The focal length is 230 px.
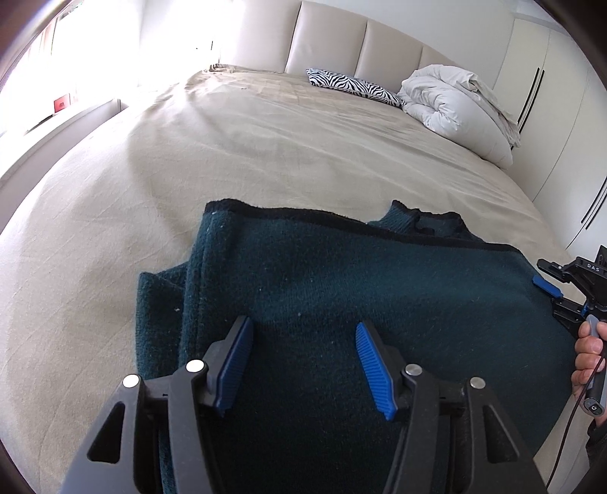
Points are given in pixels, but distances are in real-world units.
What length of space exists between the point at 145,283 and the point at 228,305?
0.052 metres

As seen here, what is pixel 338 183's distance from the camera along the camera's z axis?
0.764 feet

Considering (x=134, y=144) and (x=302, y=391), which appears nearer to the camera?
(x=302, y=391)

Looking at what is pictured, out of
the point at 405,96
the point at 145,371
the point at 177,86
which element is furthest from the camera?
the point at 405,96

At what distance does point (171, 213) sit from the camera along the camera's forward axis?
149 mm

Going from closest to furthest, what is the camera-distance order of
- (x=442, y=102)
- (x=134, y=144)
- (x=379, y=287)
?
(x=379, y=287) < (x=134, y=144) < (x=442, y=102)

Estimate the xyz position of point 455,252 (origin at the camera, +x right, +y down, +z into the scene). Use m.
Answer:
(0.151, -0.008, 0.197)

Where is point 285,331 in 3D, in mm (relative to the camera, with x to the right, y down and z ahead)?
(-9, 34, 110)

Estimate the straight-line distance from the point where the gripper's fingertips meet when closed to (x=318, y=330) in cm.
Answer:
1.9

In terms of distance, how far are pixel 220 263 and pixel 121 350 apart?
7.5cm

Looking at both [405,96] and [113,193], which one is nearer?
[113,193]

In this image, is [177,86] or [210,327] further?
[177,86]

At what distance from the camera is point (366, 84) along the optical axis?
1.069m

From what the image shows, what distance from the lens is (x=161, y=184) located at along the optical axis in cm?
16.9

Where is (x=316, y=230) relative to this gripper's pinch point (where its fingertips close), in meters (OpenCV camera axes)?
(0.009, -0.055, 0.027)

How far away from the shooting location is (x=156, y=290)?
0.109 m

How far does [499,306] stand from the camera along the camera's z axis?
153 mm

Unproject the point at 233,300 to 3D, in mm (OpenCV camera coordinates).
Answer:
(-37, 21, 115)

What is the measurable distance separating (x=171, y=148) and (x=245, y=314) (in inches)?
8.99

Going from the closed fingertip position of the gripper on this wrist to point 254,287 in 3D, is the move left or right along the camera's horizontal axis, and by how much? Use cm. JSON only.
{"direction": "left", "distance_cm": 2.6}

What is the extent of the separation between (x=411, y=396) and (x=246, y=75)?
54.41 inches

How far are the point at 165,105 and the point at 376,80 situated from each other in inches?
57.44

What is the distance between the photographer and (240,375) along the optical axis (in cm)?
8.3

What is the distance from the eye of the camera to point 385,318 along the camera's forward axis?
124 mm

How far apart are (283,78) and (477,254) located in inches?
51.89

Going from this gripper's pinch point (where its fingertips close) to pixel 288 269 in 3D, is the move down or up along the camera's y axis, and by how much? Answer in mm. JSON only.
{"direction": "up", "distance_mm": 30}

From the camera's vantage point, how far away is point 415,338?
120 mm
